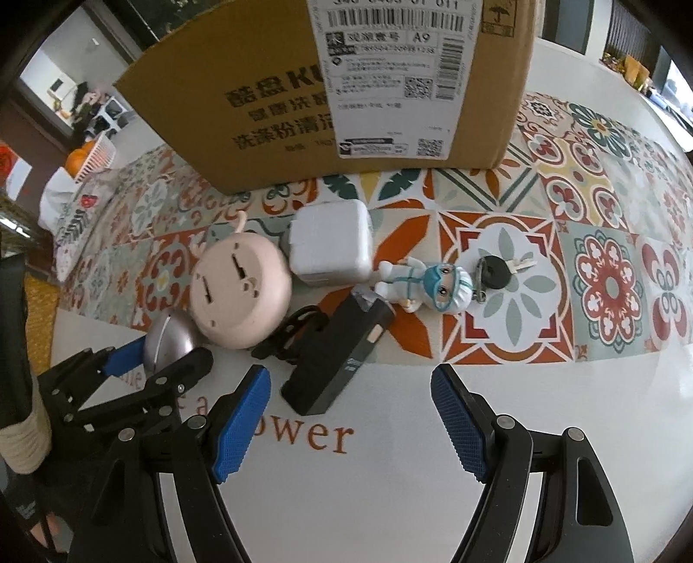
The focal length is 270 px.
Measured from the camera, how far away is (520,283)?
0.458 feet

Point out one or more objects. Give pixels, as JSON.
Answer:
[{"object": "white basket", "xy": [98, 158]}]

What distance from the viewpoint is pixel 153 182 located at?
26.7cm

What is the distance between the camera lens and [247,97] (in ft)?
0.360

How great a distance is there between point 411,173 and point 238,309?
0.149 meters

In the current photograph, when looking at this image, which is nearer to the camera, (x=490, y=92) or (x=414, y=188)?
(x=490, y=92)

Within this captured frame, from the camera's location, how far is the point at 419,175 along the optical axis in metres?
0.175

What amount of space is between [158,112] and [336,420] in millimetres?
222

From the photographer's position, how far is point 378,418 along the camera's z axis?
0.451 feet

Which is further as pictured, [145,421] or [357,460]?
[357,460]

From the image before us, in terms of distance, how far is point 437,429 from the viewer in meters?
0.129

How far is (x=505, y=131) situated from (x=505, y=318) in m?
0.117

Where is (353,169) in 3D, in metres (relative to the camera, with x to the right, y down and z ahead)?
(0.002, -0.093, 0.178)

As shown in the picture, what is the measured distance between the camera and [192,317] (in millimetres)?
157

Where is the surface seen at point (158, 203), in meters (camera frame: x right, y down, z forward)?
(-0.231, -0.114, 0.245)

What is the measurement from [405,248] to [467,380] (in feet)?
0.285

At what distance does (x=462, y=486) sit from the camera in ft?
0.376

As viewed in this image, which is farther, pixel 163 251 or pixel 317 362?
pixel 163 251
